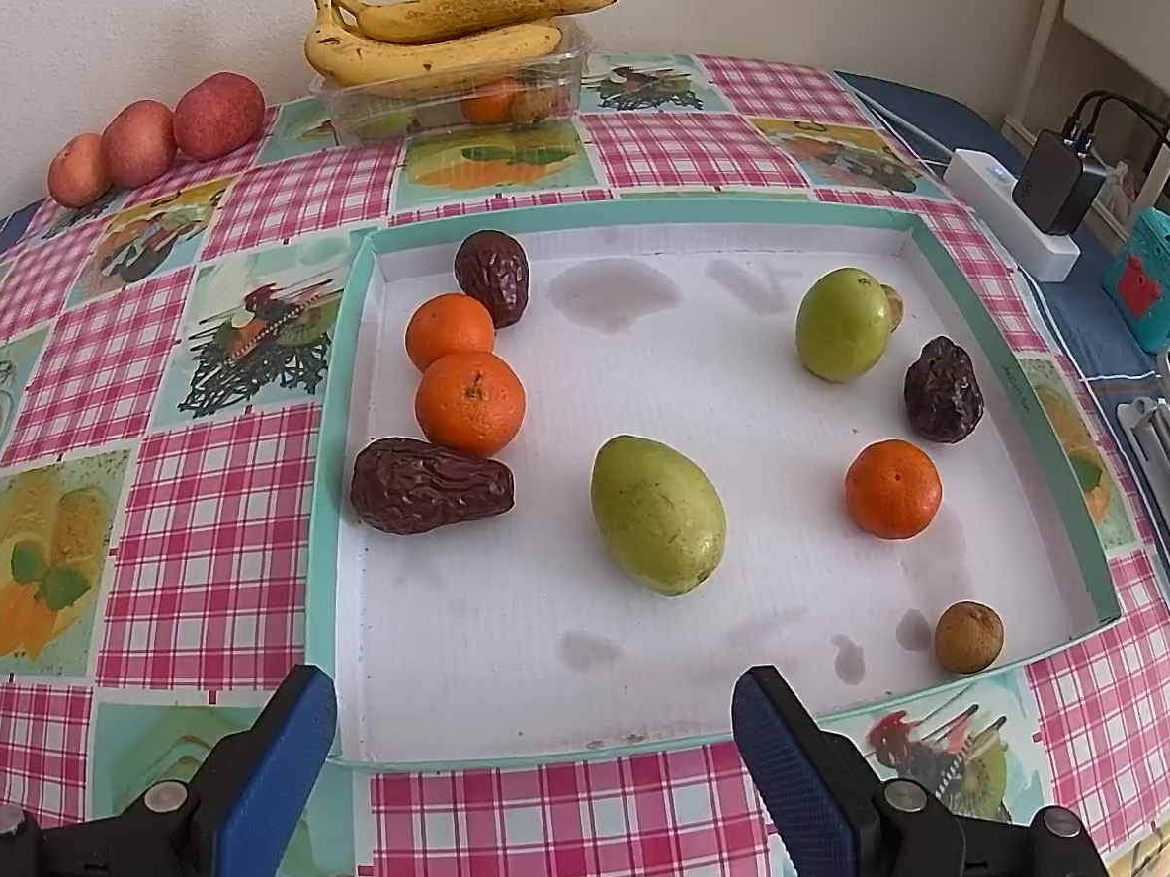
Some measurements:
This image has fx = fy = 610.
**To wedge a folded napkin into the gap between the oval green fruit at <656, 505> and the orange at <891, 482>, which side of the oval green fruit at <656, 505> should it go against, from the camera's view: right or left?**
right

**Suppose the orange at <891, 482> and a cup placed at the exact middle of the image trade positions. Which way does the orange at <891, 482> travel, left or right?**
left

